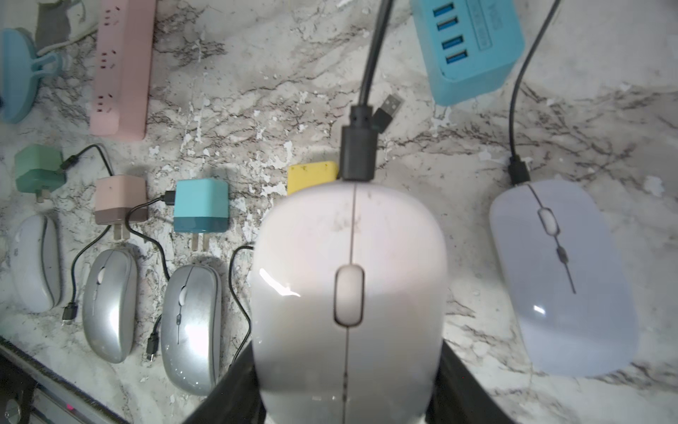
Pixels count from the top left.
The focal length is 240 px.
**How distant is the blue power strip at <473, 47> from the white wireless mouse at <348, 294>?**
6.4 inches

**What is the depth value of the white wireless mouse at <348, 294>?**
2.5 inches

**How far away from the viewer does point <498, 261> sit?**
6.5 inches

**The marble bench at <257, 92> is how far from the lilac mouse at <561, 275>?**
10.4 inches

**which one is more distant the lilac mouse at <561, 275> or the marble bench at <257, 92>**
the marble bench

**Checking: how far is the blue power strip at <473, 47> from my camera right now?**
5.8 inches

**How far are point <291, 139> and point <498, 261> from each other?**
7.3 inches

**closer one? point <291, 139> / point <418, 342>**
point <418, 342>

